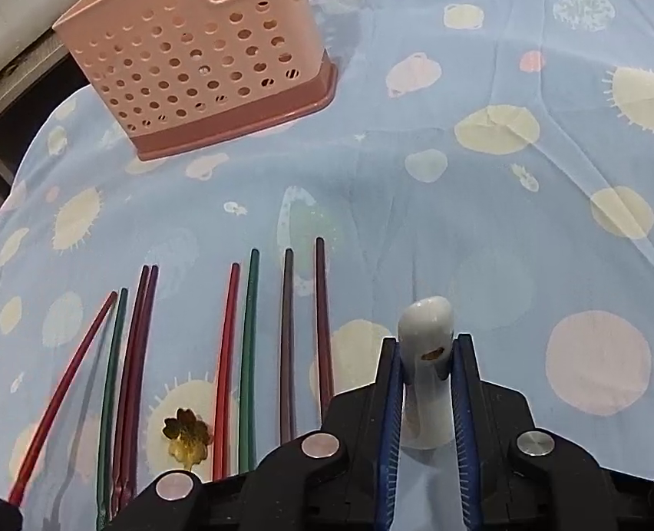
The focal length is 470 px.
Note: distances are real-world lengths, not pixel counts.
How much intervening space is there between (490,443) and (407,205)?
0.631 ft

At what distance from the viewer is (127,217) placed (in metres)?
0.35

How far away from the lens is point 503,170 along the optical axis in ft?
0.79

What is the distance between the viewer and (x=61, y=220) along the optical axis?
0.39 m

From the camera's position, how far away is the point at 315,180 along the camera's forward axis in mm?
290

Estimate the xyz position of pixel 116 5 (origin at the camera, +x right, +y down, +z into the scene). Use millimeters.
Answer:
(-155, -170, 270)

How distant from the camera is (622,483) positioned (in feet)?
0.20

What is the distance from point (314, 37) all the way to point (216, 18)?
0.249 feet

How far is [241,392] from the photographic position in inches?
8.96

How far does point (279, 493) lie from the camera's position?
66 millimetres

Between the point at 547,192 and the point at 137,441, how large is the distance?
259 mm

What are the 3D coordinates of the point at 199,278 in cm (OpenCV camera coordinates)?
(-7.9, 0.9, 28.7)

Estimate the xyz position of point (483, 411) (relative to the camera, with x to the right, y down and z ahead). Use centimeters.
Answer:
(2.9, 2.8, 8.4)

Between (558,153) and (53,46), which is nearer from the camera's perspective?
(558,153)

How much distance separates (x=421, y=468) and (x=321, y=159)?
0.19 metres

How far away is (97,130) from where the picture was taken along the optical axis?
467 mm

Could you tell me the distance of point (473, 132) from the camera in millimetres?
268

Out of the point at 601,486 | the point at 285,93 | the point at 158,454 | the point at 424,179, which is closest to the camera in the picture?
the point at 601,486

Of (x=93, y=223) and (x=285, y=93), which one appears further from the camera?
(x=93, y=223)

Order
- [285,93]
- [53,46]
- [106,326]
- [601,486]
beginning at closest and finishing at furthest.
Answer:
[601,486] → [106,326] → [285,93] → [53,46]

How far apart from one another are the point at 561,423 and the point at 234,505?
0.479ft

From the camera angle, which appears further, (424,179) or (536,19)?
(536,19)

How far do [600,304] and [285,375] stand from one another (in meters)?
0.15
